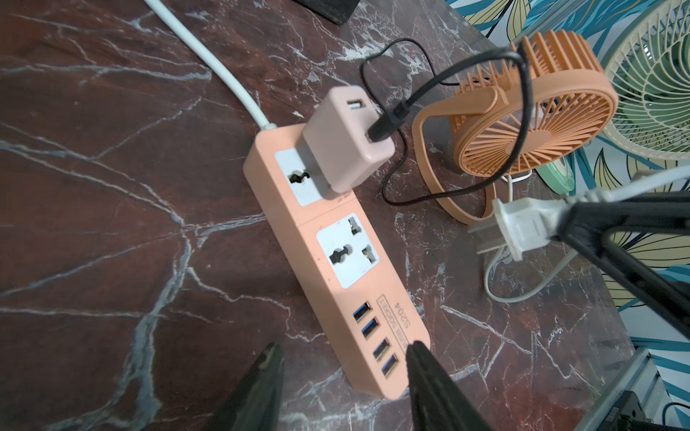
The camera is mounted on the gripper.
Can u tell how long the power strip seen at <353, 288> is
A rough figure will do. Spell it out.
Sixteen centimetres

Width of the power strip seen at <353, 288> greater than 10 centimetres? (Y/N)
N

Kindly provide the distance between the plug seen at <348, 157> and the power strip seen at <353, 288>. A rough figure will do. Spell it out.
Seven centimetres

Tell me the distance between the camera and the power strip seen at <353, 288>. A rough figure will do. Spell it out.
Fourteen centimetres

